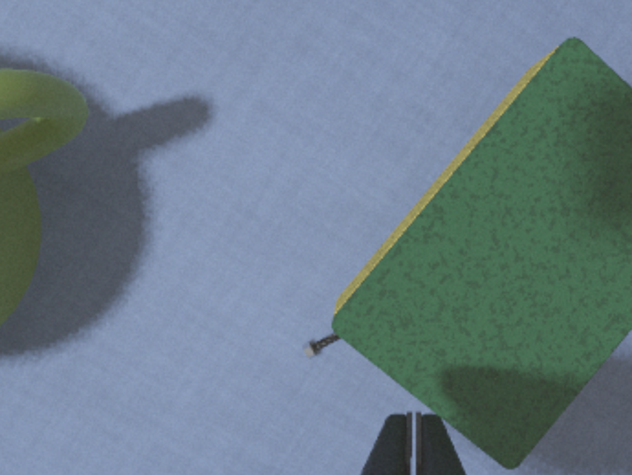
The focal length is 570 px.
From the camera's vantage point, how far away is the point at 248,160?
0.19 metres

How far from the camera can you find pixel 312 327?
0.19 meters

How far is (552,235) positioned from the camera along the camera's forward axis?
0.480 feet

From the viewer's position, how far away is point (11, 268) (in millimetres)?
179

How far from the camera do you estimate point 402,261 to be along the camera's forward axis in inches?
5.88

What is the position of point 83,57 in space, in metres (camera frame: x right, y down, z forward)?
(-0.068, -0.054, 0.187)

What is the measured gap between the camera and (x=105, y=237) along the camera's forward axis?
0.19 meters

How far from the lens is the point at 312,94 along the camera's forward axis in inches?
7.20

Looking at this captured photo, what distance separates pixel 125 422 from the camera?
0.19m

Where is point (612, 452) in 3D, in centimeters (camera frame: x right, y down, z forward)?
(10.2, 7.4, 18.3)

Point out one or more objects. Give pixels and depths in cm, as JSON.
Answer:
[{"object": "sponge", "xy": [533, 254], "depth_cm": 14.7}, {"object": "bolt", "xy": [319, 345], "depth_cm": 18.4}]
